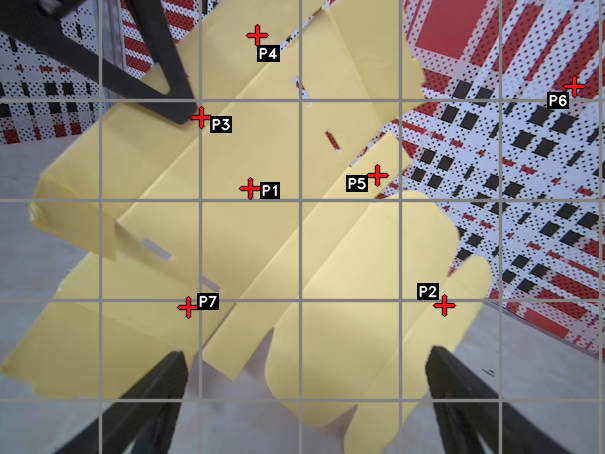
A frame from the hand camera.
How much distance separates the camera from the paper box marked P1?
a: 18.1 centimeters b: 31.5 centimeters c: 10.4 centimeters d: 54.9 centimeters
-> a
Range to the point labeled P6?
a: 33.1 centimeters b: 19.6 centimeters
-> a
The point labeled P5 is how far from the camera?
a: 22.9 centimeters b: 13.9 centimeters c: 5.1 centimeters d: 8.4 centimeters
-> a
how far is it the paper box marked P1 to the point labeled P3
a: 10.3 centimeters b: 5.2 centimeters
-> b
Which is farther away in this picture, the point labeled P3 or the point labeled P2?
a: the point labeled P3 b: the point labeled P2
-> b
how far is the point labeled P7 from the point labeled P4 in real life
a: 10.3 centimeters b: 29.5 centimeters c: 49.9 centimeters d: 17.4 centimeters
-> d
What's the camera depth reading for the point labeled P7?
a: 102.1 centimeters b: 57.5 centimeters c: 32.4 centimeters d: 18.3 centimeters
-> d
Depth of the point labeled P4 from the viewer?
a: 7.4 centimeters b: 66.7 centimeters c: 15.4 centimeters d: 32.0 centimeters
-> c
